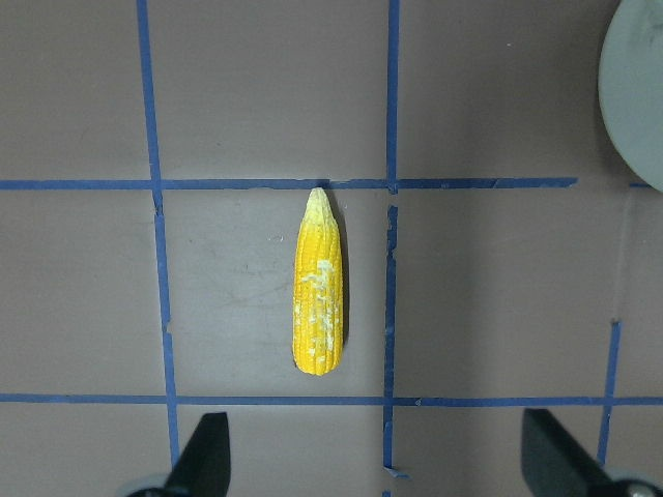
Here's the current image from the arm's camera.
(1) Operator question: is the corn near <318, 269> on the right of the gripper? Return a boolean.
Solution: false
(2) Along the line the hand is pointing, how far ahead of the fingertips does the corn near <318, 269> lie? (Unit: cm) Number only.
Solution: 30
